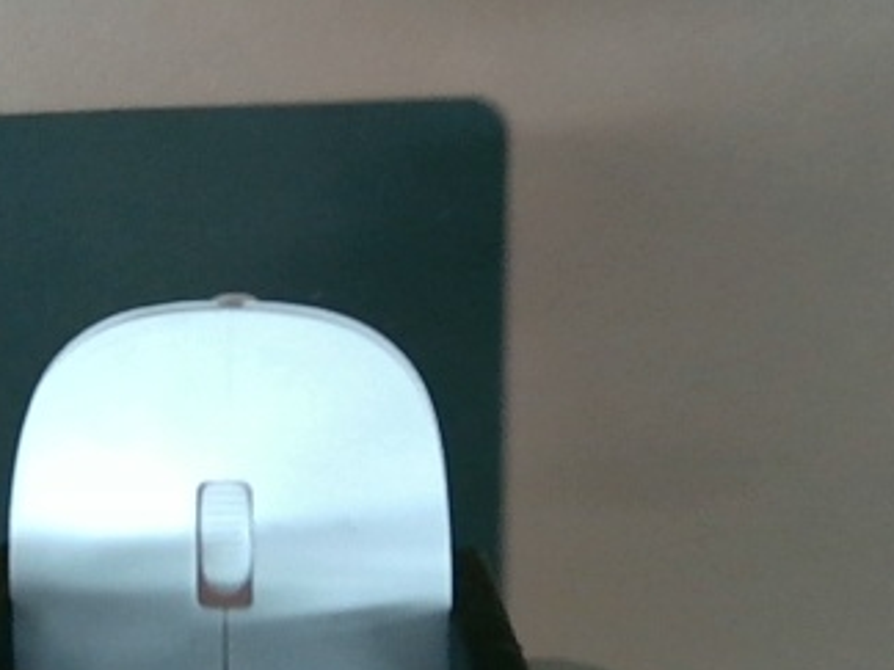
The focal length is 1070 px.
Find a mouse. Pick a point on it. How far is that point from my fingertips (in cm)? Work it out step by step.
Where the fingertips would meet: pixel (236, 633), depth ≈ 16.4 cm
Mouse: pixel (230, 577), depth ≈ 12.9 cm
Ahead = object depth − fingertip depth = 12.9 − 16.4 = -3.5 cm
Right of the fingertips ≈ 0.1 cm
Down from the fingertips ≈ -2.0 cm
Straight-line distance = √(ahead² + right² + down²) = √((-3.5)² + 0.1² + (-2.0)²) = 4.0 cm
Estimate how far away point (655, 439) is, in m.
0.32
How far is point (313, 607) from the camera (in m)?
0.13
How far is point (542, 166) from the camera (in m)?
0.30
